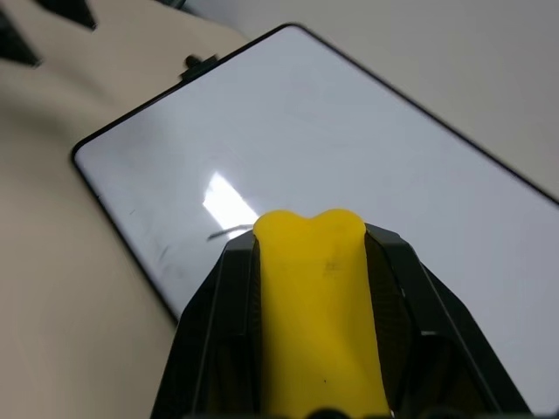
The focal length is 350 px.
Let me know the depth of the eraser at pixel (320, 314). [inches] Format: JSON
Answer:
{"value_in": 3.3}
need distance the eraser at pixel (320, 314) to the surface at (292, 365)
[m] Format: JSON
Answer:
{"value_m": 0.013}
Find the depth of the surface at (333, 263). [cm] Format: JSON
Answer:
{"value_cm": 9.1}
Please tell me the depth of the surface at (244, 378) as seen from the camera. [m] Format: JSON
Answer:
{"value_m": 0.064}
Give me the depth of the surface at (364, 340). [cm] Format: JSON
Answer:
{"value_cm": 8.1}
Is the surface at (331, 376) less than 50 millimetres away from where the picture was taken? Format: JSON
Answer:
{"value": false}
